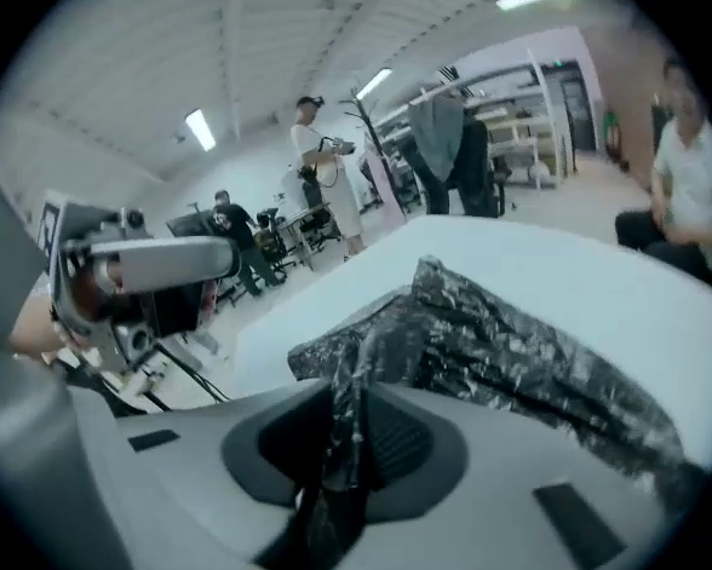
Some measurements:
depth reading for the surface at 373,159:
1.6 meters
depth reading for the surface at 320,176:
1.7 meters
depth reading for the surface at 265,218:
2.5 meters
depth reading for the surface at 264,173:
3.0 meters
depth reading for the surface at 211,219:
2.4 meters
